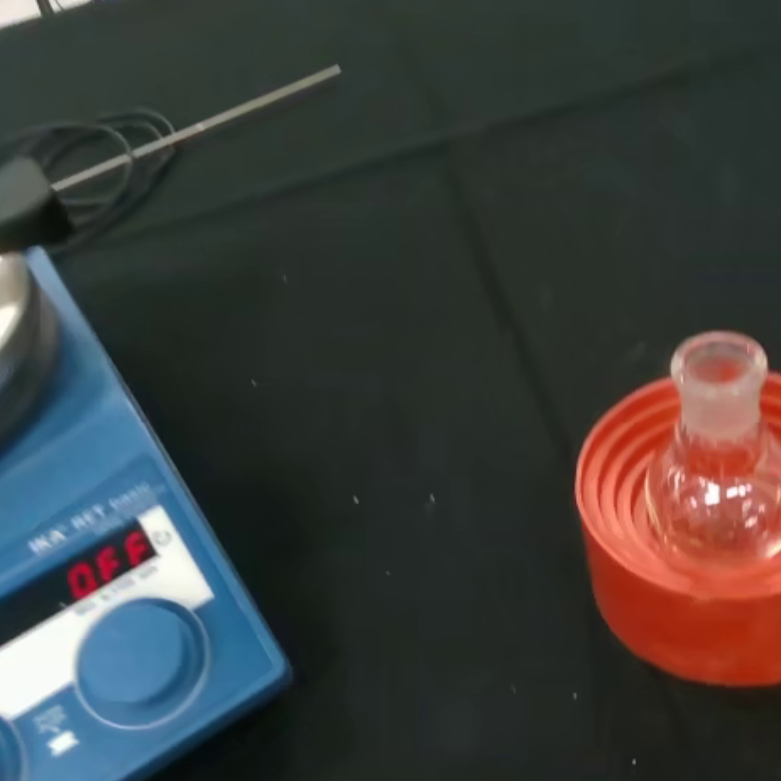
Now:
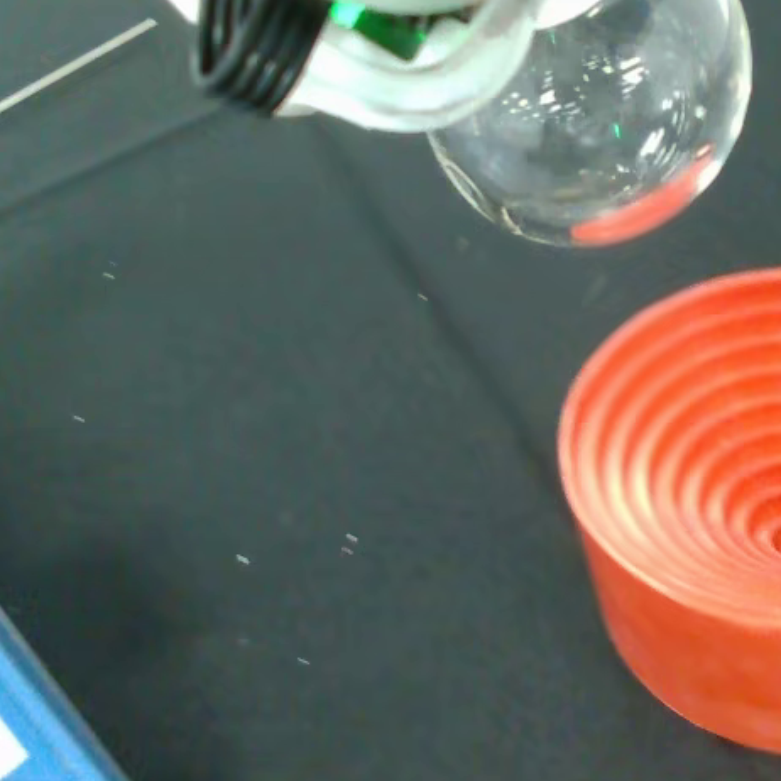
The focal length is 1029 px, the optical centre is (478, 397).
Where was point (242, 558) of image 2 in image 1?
[356, 499]
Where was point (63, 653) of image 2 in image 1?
[233, 544]
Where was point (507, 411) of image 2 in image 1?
[554, 429]
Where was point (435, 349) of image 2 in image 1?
[511, 375]
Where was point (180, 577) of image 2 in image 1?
[314, 506]
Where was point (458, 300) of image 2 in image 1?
[534, 341]
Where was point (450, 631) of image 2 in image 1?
[489, 571]
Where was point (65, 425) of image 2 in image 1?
[244, 387]
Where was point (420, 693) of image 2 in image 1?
[463, 607]
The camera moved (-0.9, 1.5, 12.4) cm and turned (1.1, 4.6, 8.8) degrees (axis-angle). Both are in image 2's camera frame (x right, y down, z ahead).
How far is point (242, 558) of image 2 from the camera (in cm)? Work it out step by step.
In image 1: (356, 499)
Lens distortion: small
Without the rotation = (356, 499) rotated by (-1.1, -4.6, -8.8) degrees = (290, 544)
Parallax in x = 290 − 242 = 48 px
Pixels from centre = 290 − 478 = -188 px
Depth = (focal length × move right − pixels from centre × move ahead) ÷ parallax = (1029 × (-0.9) − (-188) × 12.4) ÷ 48 = (-926.1 − (-2331.2)) ÷ 48 = 1405.1 ÷ 48 = 29.3 cm
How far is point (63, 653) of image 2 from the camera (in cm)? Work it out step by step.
In image 1: (233, 544)
Lens distortion: small
Without the rotation = (233, 544) rotated by (-1.1, -4.6, -8.8) degrees = (171, 611)
Parallax in x = 171 − 63 = 108 px
Pixels from centre = 171 − 478 = -307 px
Depth = (focal length × move right − pixels from centre × move ahead) ÷ parallax = (1029 × (-0.9) − (-307) × 12.4) ÷ 108 = (-926.1 − (-3806.8)) ÷ 108 = 2880.7 ÷ 108 = 26.7 cm
